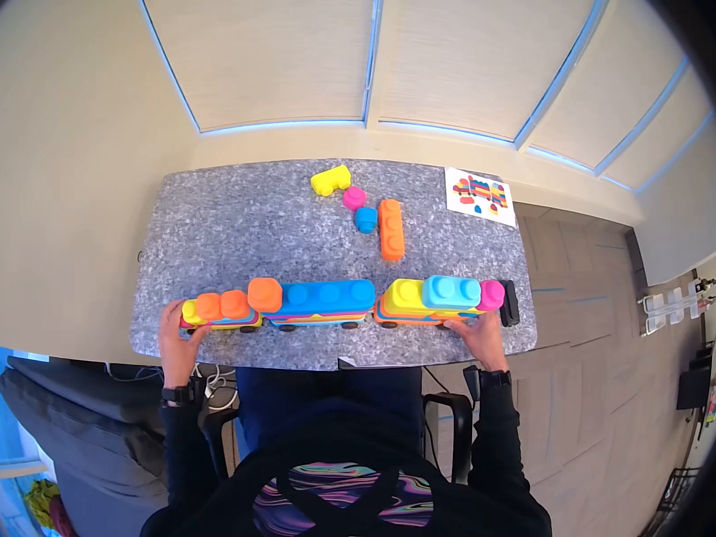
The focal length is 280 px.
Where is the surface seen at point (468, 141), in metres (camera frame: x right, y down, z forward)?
(0.612, -0.681, 1.296)

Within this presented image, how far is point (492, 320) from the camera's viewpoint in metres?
0.46

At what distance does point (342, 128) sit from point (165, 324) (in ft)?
3.66

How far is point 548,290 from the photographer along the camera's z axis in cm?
146.2

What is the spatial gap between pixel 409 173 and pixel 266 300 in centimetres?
50.1

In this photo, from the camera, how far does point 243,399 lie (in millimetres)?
557

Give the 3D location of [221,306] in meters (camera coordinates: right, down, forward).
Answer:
(-0.222, 0.061, 0.408)

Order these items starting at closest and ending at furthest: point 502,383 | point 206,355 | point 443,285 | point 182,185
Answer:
point 443,285, point 502,383, point 206,355, point 182,185

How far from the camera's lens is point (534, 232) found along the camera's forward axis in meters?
1.55

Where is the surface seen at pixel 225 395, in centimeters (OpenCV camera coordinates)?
(-59.8, 58.9, 106.5)

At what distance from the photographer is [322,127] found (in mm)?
1148

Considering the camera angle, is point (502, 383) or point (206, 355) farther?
point (206, 355)

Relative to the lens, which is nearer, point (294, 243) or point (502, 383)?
point (502, 383)

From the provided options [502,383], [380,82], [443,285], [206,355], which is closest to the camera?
[443,285]

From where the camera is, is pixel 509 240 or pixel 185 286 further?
pixel 509 240

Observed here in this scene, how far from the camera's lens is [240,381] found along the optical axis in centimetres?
58.3

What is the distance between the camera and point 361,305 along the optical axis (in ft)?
1.30

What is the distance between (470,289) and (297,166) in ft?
1.64

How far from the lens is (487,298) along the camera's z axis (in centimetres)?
38.6

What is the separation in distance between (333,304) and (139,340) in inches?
19.17

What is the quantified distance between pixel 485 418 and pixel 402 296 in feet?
1.04

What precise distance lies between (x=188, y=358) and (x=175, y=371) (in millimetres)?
39

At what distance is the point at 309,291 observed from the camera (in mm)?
388
